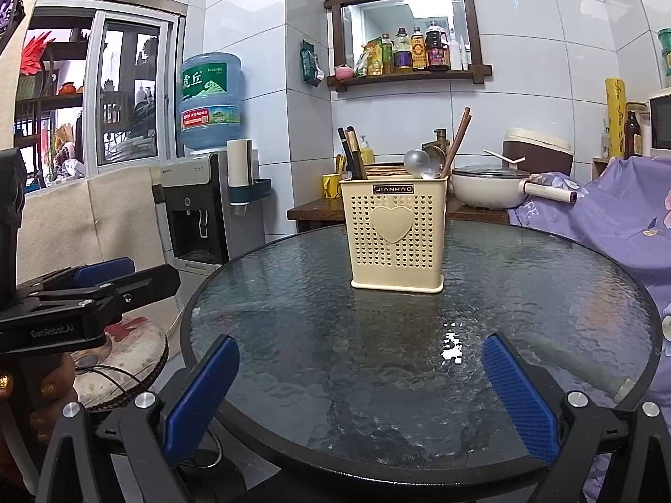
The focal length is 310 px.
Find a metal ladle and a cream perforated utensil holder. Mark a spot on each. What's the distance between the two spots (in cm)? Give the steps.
Metal ladle: pixel (421, 163), depth ≈ 40.8 cm
Cream perforated utensil holder: pixel (393, 236), depth ≈ 40.9 cm
Gap across the image ≈ 11.0 cm
Depth gap = 40.9 − 40.8 = 0.1 cm
Distance = √(gap across the image² + depth gap²) = √(11.0² + 0.1²) = 11.0 cm
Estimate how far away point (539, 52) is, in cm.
101.0
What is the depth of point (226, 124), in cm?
103.7
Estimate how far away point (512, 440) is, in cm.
17.2
